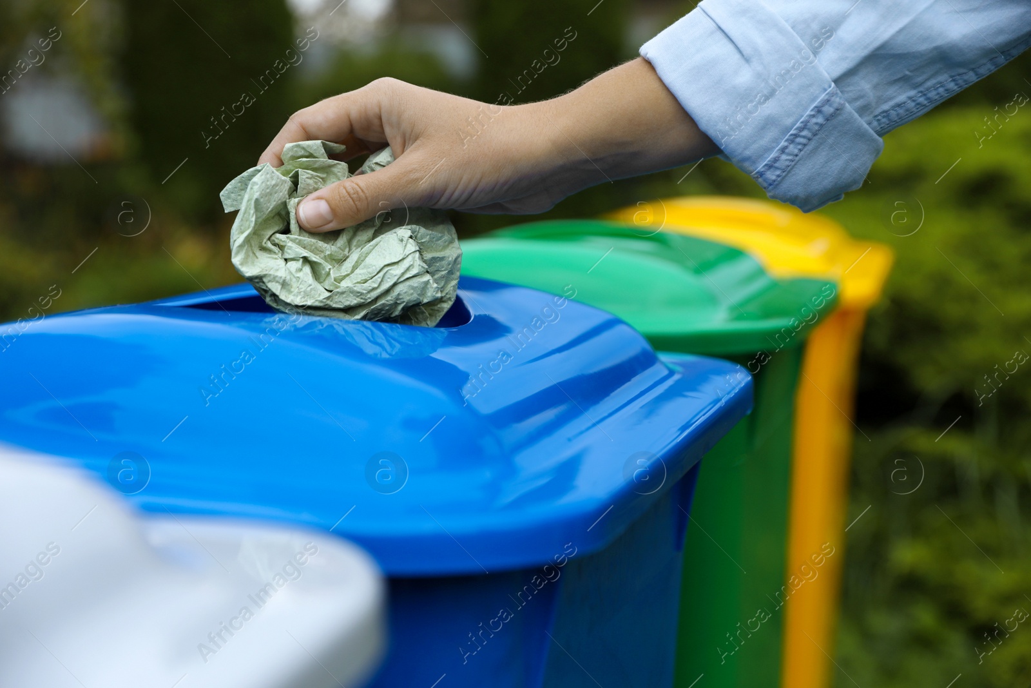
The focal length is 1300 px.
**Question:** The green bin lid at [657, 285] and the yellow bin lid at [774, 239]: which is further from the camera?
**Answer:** The yellow bin lid.

